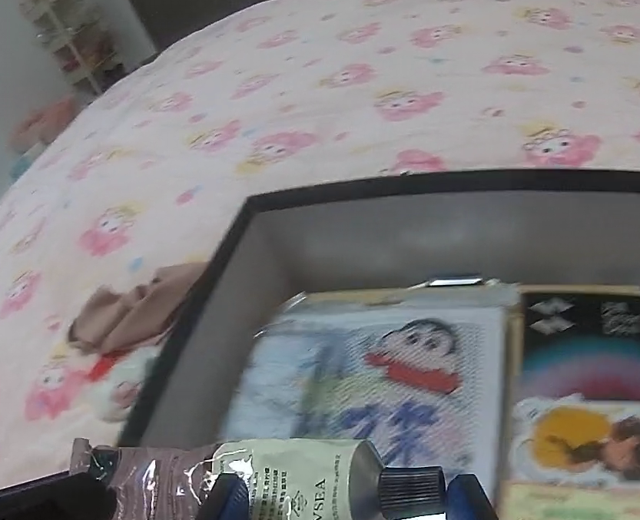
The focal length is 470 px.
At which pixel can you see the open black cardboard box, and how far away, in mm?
(459, 185), 301 mm

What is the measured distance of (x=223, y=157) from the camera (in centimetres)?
62.2

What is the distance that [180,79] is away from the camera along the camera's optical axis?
91.3 cm

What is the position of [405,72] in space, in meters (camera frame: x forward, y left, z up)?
(0.636, -0.115, 0.273)

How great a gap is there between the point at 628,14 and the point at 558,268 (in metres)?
0.67

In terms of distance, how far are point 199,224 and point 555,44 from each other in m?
0.57

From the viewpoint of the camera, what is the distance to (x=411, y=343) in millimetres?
286

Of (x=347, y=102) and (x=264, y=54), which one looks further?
(x=264, y=54)

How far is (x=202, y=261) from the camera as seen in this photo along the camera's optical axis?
47.9cm

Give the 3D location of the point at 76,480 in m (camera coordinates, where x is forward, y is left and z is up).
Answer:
(0.130, 0.083, -0.068)

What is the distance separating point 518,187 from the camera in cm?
28.5

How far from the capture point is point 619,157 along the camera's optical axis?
15.34 inches

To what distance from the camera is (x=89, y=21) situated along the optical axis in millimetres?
2145

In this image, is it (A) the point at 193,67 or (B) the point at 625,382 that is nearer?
(B) the point at 625,382

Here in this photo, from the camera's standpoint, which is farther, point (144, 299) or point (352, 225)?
point (144, 299)

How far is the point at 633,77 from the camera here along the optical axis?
1.595ft

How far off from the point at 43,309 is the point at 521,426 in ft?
1.79

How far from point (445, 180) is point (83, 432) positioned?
36.0 centimetres
